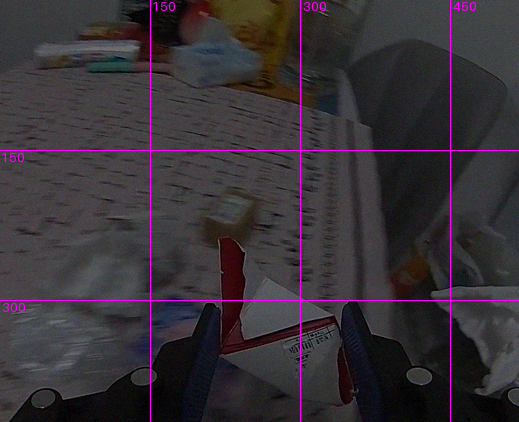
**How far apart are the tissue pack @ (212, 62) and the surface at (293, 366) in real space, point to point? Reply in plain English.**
The 3D distance between the tissue pack @ (212, 62) and the surface at (293, 366) comes to 507 millimeters.

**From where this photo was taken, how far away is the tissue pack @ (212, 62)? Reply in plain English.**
The tissue pack @ (212, 62) has a depth from the camera of 520 millimeters.

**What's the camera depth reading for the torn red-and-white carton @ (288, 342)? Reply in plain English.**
The estimated depth of the torn red-and-white carton @ (288, 342) from the camera is 121 millimeters.

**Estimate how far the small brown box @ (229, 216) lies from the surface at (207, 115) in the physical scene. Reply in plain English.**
In the real scene, the surface at (207, 115) and the small brown box @ (229, 216) are separated by 246 millimeters, point to point.

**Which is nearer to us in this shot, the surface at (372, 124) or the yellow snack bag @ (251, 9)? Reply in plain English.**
Weighing the surface at (372, 124) against the yellow snack bag @ (251, 9) for camera distance, the nearer is the yellow snack bag @ (251, 9).

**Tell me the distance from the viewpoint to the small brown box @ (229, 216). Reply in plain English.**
Looking through the camera, the small brown box @ (229, 216) is about 264 millimeters away.

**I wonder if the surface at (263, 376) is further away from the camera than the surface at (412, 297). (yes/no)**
no

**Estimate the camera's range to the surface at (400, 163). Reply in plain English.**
The distance from the camera to the surface at (400, 163) is 847 millimeters.

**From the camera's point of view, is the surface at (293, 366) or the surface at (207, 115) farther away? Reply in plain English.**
Ranking the surface at (207, 115) and the surface at (293, 366) by depth, the farther comes out as the surface at (207, 115).

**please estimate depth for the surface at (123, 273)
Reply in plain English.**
The camera sees the surface at (123, 273) at a depth of 188 millimeters.

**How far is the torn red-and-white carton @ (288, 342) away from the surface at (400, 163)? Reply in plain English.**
A straight line from the torn red-and-white carton @ (288, 342) to the surface at (400, 163) would be 826 millimeters long.

